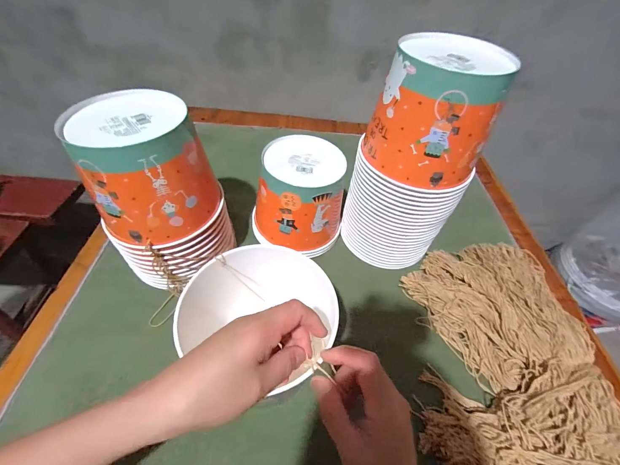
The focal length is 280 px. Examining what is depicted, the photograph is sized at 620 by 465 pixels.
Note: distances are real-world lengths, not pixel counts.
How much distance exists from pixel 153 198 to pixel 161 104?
0.119 m

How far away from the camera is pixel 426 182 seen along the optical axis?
0.358m

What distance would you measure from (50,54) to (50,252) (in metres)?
0.577

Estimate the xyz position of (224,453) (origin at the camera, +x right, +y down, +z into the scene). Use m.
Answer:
(-0.099, 0.254, 0.326)

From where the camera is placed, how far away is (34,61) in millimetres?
813

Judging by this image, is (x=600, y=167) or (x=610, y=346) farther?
(x=610, y=346)

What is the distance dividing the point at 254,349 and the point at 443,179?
0.972ft

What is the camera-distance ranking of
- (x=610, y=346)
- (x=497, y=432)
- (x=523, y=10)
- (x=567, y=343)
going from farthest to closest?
1. (x=610, y=346)
2. (x=523, y=10)
3. (x=567, y=343)
4. (x=497, y=432)

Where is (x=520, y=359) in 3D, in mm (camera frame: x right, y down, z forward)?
(282, 170, 379)

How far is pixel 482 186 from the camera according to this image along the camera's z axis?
0.680m

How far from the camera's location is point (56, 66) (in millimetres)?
822

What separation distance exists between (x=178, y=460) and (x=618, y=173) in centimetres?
141.1

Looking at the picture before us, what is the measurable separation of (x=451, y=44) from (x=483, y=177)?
1.497ft

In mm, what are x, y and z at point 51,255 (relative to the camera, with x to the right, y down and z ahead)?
(-824, 75, 901)

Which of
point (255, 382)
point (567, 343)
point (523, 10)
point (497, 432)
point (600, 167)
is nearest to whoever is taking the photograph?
point (255, 382)

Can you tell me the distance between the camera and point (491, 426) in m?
0.330

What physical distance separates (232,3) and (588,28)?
83.6 cm

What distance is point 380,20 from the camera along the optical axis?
656 millimetres

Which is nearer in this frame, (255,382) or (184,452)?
(255,382)

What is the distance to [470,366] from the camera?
397 millimetres

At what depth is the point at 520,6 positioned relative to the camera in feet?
2.259

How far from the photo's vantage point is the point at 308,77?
0.766 m

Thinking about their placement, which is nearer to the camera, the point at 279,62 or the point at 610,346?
the point at 279,62
